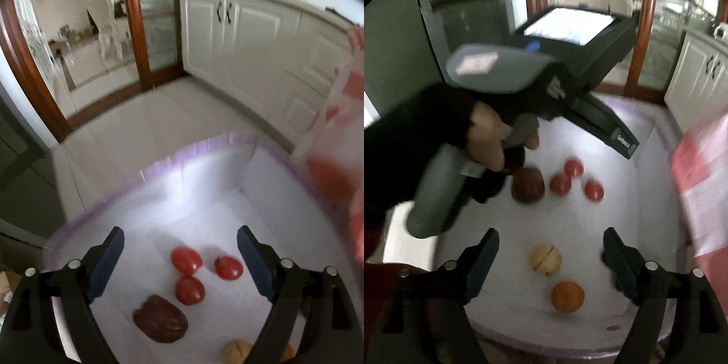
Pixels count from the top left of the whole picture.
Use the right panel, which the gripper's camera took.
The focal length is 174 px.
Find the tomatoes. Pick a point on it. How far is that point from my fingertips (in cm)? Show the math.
Where the fingertips would meet: pixel (553, 234), depth ~ 12.9 cm
Tomatoes: pixel (560, 183), depth ~ 28.8 cm
Ahead = object depth - fingertip depth = 28.8 - 12.9 = 15.9 cm
Right of the fingertips ~ 1.3 cm
Down from the fingertips ~ -4.2 cm
Distance = sqrt(ahead**2 + right**2 + down**2) = sqrt(15.9**2 + 1.3**2 + (-4.2)**2) = 16.5 cm
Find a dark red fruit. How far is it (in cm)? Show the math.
Location: (527, 185)
Edges: (528, 166), (528, 203)
Apparent span = 203 - 166 = 37 px
Real span ~ 6.2 cm
Distance from the camera = focal length * real span / apparent span = 174 * 6.2 / 37 = 29.2 cm
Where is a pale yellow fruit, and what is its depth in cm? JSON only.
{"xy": [546, 260], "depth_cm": 22.0}
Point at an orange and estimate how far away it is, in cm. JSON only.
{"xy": [567, 297], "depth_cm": 19.6}
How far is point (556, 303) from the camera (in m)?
0.199
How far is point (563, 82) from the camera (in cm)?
7.2
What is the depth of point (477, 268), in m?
0.077
